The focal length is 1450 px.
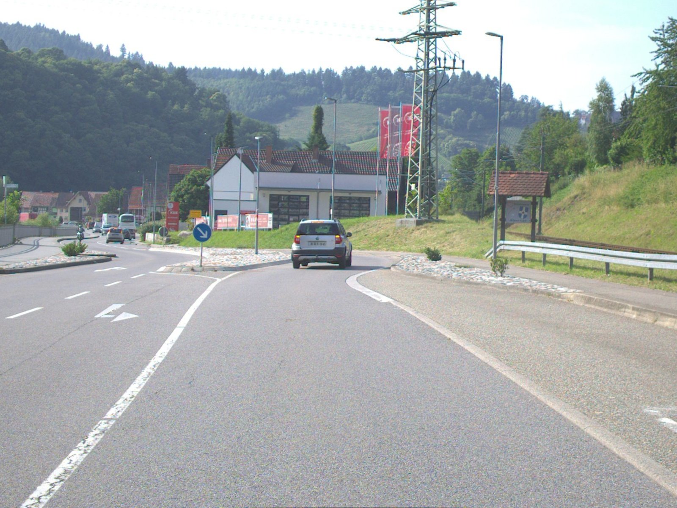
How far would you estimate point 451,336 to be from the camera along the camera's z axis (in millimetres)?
18369

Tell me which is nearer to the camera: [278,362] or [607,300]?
[278,362]

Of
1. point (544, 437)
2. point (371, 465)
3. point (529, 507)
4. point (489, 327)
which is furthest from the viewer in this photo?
point (489, 327)

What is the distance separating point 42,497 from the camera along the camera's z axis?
7.98 m

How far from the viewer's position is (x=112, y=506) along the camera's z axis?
7.79 m

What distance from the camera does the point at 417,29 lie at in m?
78.4

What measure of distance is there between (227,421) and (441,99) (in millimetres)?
66983

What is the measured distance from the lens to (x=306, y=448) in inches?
380

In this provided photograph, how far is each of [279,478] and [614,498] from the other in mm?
1921

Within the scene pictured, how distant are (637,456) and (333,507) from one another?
247 cm

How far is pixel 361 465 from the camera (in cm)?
909

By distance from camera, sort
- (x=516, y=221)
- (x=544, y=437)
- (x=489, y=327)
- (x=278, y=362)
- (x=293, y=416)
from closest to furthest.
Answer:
(x=544, y=437) < (x=293, y=416) < (x=278, y=362) < (x=489, y=327) < (x=516, y=221)

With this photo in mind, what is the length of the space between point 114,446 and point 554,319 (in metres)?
12.6

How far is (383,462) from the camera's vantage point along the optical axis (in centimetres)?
918

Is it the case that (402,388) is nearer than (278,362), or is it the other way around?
(402,388)

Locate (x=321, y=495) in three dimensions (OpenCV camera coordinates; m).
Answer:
(-0.10, 1.34, 8.11)

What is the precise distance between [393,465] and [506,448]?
1026 millimetres

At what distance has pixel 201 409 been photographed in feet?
37.6

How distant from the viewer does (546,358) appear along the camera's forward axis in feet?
50.9

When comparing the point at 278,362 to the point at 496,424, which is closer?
the point at 496,424

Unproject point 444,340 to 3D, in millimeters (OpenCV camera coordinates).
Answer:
(1309, 1053, 17812)

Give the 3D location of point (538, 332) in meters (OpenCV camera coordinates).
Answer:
(2.60, 1.01, 18.88)

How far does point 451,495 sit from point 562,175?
5028 cm
